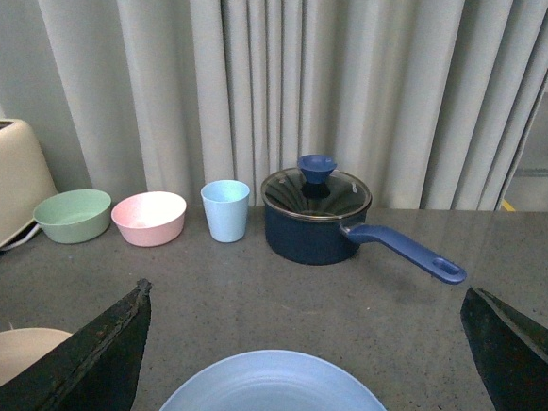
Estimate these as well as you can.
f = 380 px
How far from the camera would you say the blue plate @ (273,393) is?
The blue plate @ (273,393) sits about 0.367 meters away.
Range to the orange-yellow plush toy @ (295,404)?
I can't tell, because I don't see any orange-yellow plush toy.
